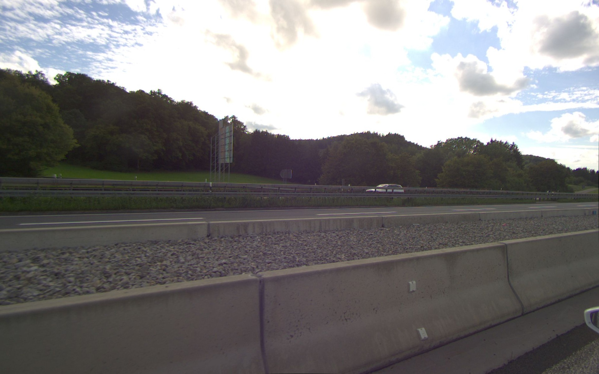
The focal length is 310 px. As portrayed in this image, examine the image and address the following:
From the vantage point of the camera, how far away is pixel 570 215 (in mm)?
10172

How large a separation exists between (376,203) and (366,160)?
30.9 m

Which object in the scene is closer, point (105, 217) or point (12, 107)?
point (105, 217)

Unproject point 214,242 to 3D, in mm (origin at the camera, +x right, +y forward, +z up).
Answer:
(-1164, 4105, -683)

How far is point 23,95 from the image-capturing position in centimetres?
3168

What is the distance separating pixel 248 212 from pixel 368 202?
12517mm

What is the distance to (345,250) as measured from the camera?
3.99m

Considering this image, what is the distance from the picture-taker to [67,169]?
75368mm

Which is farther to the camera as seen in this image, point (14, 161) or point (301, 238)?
point (14, 161)

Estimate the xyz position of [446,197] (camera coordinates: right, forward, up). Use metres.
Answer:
(14.66, 31.12, -0.77)

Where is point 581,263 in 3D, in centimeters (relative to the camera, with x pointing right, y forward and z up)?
(486, 533, -124)

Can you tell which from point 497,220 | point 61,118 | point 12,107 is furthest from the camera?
point 61,118

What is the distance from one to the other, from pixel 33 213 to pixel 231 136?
20987mm

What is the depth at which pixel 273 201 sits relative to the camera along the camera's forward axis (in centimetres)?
2081

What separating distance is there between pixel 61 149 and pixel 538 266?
43080mm

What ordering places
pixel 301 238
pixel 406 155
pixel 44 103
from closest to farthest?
1. pixel 301 238
2. pixel 44 103
3. pixel 406 155

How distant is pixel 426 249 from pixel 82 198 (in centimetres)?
1755

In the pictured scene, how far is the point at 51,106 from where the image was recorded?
112 ft

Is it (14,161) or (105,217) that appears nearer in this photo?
(105,217)

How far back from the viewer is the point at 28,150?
30.4 meters

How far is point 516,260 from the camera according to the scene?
13.8ft

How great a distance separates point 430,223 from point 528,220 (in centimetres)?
339

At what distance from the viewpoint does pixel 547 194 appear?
4600 cm
